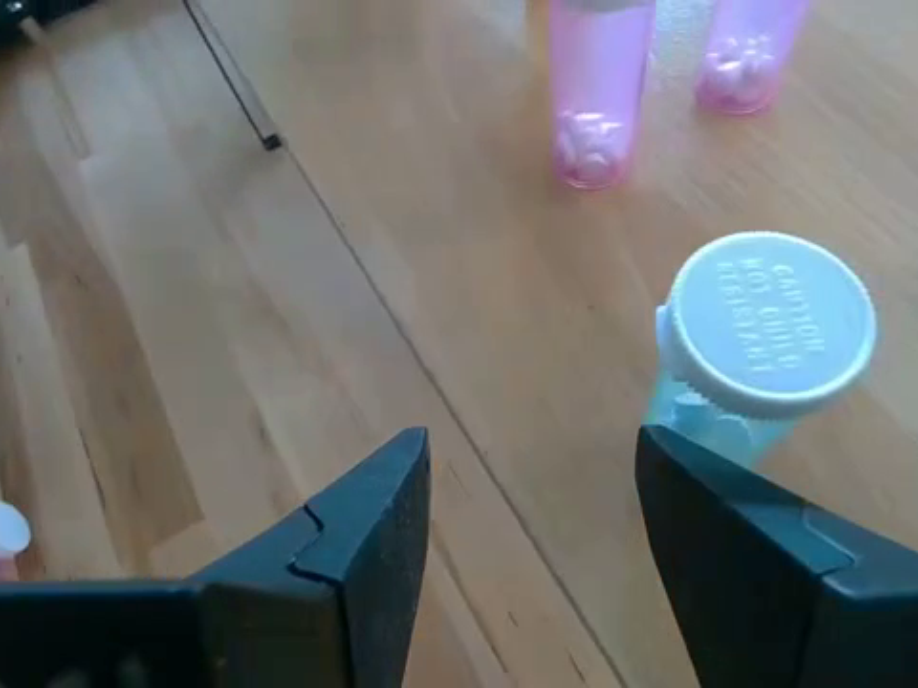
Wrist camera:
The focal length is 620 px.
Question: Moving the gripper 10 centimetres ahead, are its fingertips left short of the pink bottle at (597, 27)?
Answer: no

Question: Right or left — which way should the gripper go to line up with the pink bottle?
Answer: right

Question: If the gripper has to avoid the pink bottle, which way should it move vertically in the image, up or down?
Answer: down

